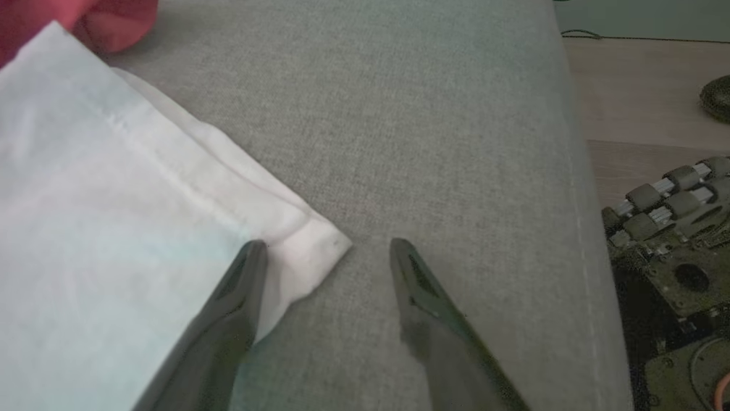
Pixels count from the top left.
Distance of the spot at [450, 149] from the lens? (in meters)
Roughly 0.133m
So how far is the spot at [581, 322] from the spot at [454, 278]? (in meters)
Roughly 0.035m
How much further from the camera does the spot at [456, 178] appear to be than the spot at [454, 278]? (in meters)
Roughly 0.021m
How far away does the spot at [388, 32] sit from the point where this was shot? (in meters)
Roughly 0.177m
The spot at [11, 81] — depth? (in meters)
Roughly 0.114m
Estimate depth: the spot at [116, 245]. (in meters)
Roughly 0.106m
please estimate depth for the spot at [581, 322]
(in meters)
Roughly 0.099m
